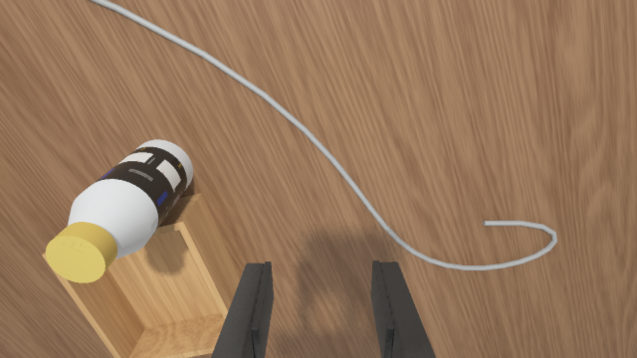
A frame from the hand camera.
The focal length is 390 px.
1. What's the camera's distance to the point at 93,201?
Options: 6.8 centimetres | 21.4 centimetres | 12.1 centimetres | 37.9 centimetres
21.4 centimetres
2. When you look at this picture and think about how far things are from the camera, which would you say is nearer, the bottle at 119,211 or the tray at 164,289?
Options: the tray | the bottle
the bottle
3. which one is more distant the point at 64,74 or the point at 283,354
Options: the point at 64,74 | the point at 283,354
the point at 283,354
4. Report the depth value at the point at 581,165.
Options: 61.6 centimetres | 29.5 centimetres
29.5 centimetres
